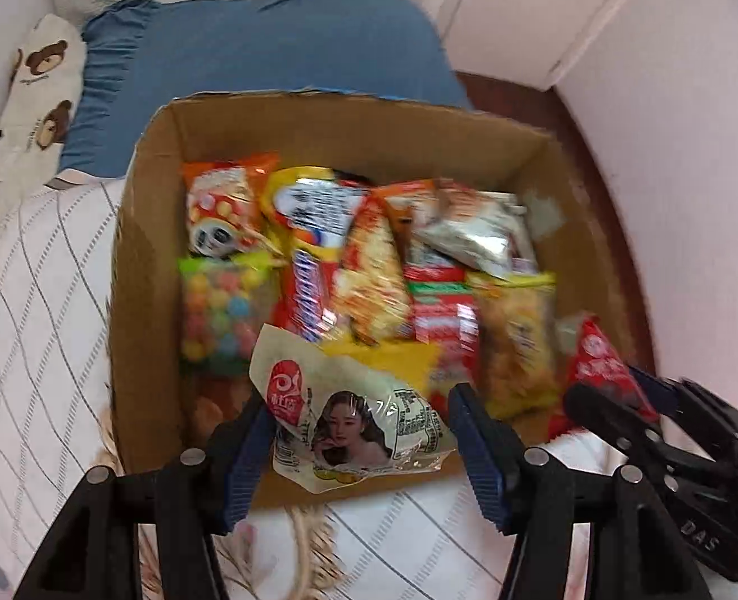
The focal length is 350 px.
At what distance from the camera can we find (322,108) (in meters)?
0.22

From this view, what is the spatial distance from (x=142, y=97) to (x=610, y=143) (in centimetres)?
209.2

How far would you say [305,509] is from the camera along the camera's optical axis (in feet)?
0.80

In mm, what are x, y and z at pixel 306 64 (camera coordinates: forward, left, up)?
(798, 174, 664)

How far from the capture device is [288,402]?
10.3 cm

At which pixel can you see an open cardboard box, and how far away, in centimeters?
[146, 276], 18.2 centimeters

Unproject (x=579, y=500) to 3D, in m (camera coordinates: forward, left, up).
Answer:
(0.062, -0.051, -0.049)

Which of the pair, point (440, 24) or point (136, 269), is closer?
point (136, 269)

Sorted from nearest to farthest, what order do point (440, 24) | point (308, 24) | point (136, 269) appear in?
point (136, 269), point (308, 24), point (440, 24)

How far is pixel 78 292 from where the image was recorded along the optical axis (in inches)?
8.98

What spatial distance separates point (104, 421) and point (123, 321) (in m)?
0.14

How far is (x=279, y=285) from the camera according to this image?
0.26 metres

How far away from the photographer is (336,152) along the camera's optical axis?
10.72 inches

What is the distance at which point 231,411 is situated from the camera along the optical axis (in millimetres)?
218

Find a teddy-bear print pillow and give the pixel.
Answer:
[22,124]

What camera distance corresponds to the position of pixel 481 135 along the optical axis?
27.1 cm

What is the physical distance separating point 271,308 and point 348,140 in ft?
0.49

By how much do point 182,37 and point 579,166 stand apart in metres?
1.94

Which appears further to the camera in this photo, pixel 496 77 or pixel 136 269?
pixel 496 77

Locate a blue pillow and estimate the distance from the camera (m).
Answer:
[270, 51], 0.791 m
